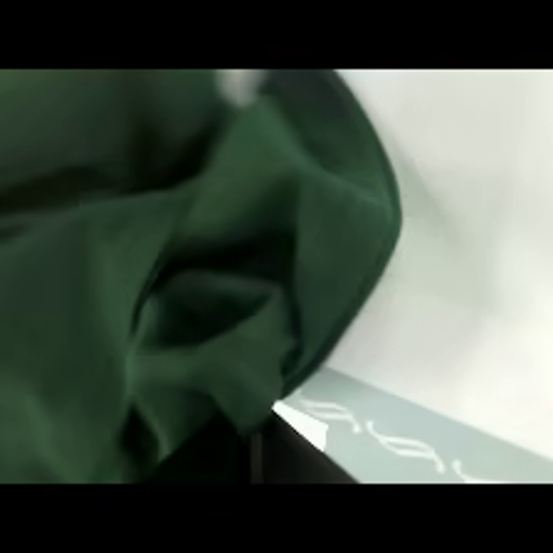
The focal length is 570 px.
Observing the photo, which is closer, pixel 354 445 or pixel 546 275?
pixel 546 275

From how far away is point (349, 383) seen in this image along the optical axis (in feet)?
0.75

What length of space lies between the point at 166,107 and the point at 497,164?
0.12 metres

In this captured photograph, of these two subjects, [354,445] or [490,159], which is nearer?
[490,159]

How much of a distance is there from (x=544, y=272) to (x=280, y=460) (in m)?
0.10

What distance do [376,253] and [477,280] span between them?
0.04m

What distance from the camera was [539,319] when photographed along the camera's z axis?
0.17 meters

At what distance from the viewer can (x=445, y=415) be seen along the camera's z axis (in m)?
0.20

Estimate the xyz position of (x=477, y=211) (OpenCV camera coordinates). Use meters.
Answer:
(0.074, -0.030, 0.177)

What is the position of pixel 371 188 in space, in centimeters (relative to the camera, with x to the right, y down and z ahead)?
(4.6, -4.1, 19.8)

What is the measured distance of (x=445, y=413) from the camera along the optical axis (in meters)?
0.20

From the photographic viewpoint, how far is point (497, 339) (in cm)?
18.6

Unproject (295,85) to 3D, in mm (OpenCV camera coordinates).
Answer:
(19, -79, 201)

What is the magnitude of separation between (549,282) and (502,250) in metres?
0.02

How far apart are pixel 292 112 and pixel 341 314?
0.254 feet

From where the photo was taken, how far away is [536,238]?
168 mm

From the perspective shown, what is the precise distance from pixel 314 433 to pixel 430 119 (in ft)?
0.44

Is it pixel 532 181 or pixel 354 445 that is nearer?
pixel 532 181

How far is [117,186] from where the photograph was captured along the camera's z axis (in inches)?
8.87

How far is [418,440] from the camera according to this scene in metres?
0.21

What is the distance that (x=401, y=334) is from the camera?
207 mm
